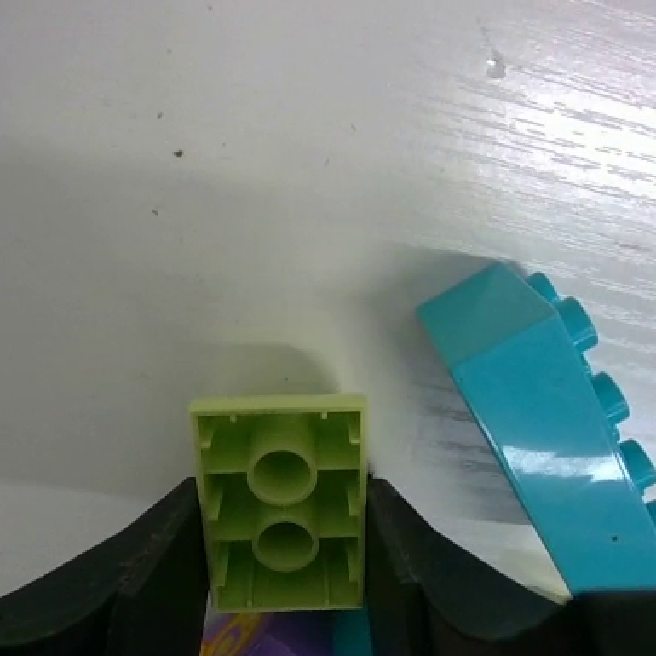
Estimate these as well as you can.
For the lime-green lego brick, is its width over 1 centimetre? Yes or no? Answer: yes
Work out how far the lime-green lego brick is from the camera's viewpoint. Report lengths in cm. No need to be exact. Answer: 13
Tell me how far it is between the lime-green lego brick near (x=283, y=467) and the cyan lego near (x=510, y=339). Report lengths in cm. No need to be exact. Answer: 5
